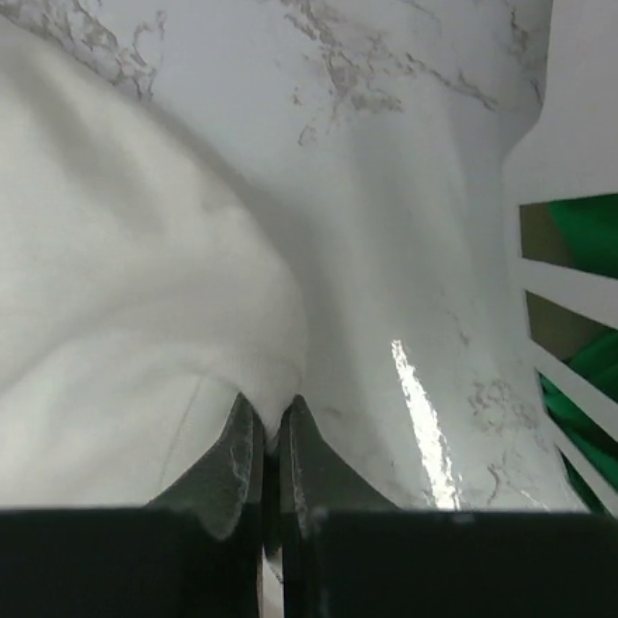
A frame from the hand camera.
<question>For someone facing the lens head-on, which arm, left or right, would have to reach across their body to touch the cloth @ (61, 299)?
[a] right
[b] left</question>
<answer>b</answer>
<question>Which vertical edge of the picture, left or right, is furthest from the cloth @ (61, 299)?
[a] right
[b] left</question>
<answer>a</answer>
